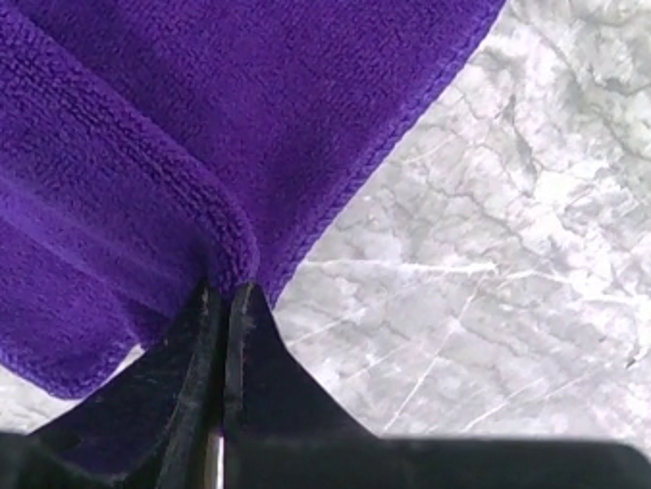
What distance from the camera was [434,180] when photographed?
0.207 m

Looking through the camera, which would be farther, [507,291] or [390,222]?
[507,291]

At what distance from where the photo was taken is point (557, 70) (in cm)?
20.6

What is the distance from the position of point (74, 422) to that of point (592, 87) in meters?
0.178

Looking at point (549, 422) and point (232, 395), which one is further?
point (549, 422)

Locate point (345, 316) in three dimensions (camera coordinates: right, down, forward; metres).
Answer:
(0.005, 0.020, 0.219)

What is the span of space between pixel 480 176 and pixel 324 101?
0.195 ft

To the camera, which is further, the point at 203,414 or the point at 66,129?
the point at 66,129

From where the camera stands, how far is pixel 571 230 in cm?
23.6

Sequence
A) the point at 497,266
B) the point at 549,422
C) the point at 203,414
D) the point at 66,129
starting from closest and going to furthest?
the point at 203,414
the point at 66,129
the point at 497,266
the point at 549,422

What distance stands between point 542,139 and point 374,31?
69 millimetres

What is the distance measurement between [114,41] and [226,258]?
5.2 cm

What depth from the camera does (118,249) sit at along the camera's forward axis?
0.467ft

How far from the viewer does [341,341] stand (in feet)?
0.731

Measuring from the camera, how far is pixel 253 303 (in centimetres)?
12.9

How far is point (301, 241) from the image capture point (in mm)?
184

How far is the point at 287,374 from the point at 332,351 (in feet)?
0.414

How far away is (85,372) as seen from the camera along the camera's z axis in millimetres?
178

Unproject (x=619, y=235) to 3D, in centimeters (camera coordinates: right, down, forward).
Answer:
(9.1, -0.3, 24.5)

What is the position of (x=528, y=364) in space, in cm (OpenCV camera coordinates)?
(6.6, 3.9, 25.8)

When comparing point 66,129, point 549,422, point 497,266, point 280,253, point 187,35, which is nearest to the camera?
point 66,129

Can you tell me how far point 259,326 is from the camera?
11.7 cm

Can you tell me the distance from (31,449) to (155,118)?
13.7 centimetres
